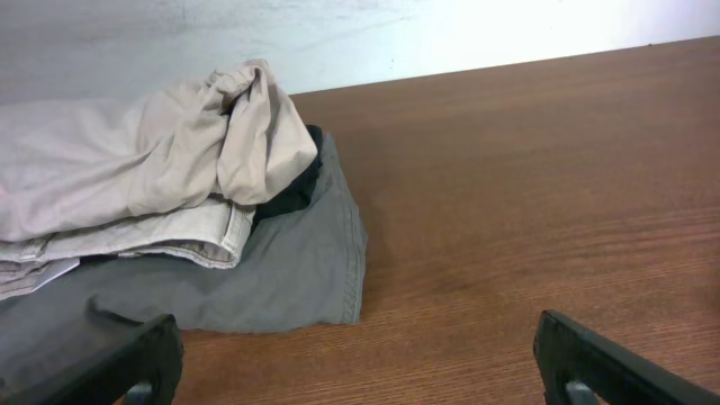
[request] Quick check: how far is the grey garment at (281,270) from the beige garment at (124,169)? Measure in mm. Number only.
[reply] 124
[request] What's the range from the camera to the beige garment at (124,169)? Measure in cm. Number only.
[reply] 24.1
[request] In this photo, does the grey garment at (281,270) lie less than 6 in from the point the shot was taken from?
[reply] Nope.
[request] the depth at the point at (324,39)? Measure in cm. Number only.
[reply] 55.4
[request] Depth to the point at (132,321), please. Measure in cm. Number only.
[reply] 22.1
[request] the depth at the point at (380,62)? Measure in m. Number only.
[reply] 0.587
